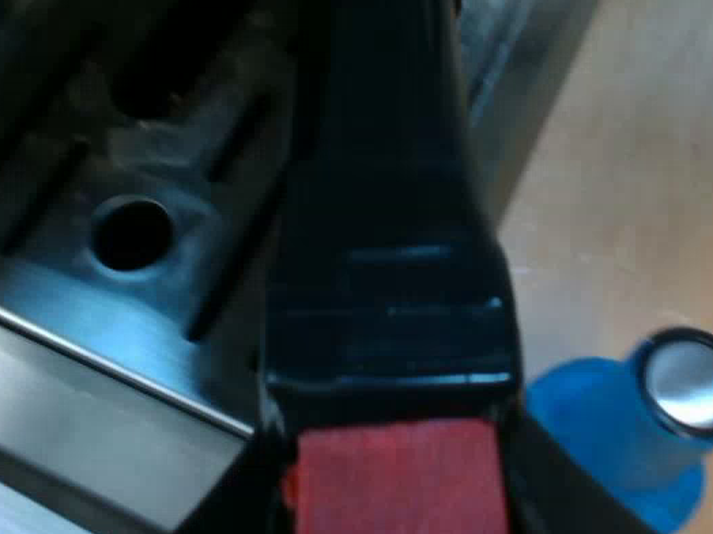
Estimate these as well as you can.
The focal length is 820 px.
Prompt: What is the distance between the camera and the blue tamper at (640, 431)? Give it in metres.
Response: Approx. 0.169 m.

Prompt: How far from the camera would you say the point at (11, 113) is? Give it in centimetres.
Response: Approx. 20.3 cm.

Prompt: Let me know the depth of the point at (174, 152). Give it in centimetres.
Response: Approx. 19.9 cm.

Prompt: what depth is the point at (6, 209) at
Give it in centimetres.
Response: Approx. 19.1 cm.

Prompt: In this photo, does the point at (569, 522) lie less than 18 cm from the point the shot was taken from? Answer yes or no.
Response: Yes.

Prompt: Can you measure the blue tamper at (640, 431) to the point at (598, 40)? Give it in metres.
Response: Approx. 0.168 m.

